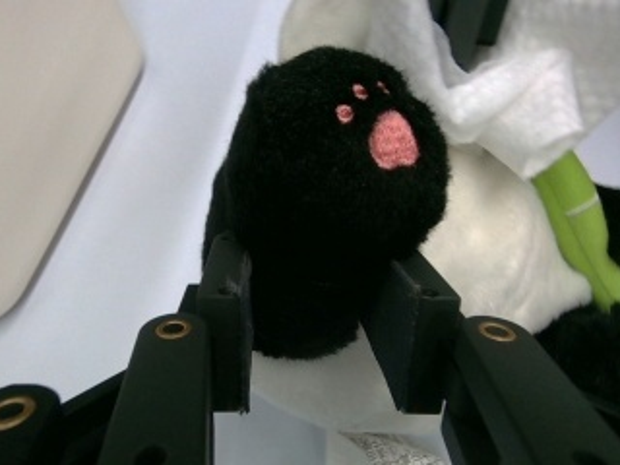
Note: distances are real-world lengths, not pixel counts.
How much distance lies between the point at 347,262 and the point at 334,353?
0.105 ft

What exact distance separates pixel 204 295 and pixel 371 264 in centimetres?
3.6

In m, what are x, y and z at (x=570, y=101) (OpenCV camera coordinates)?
(0.063, -0.032, 0.108)

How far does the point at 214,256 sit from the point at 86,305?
0.20m

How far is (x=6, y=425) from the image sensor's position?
5.0 centimetres

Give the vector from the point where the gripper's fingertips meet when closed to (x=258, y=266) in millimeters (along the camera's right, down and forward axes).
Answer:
(-11, 0, -20)

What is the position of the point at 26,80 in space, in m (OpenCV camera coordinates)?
(-0.157, -0.084, 0.218)

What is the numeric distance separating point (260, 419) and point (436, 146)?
17.1cm

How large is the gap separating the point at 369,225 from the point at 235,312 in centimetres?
3.0

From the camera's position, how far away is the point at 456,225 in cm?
12.3

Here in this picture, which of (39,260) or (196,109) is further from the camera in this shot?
(196,109)

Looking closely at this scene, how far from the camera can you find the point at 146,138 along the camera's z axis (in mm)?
297

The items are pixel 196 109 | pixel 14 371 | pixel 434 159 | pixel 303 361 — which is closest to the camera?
pixel 434 159

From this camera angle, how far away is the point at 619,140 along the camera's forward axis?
25.0cm

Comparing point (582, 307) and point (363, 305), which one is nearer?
point (363, 305)

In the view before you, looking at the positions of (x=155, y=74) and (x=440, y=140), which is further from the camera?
(x=155, y=74)

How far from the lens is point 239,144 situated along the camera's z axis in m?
0.08

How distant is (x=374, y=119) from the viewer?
0.275 ft

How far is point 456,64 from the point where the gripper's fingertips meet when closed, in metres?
0.07

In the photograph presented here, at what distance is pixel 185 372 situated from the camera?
5.9 centimetres

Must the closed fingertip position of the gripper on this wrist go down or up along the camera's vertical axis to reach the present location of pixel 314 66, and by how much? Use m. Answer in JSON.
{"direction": "up", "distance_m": 0.040}

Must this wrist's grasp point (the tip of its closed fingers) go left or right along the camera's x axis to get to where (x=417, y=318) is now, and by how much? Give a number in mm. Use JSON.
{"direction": "right", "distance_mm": 20}

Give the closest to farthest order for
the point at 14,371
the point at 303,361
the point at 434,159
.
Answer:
the point at 434,159, the point at 303,361, the point at 14,371

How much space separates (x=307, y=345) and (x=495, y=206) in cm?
7.2

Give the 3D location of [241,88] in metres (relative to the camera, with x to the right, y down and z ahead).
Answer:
(-0.051, -0.106, 0.306)

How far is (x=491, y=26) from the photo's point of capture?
0.376 ft

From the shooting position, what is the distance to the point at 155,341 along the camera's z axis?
0.214 ft
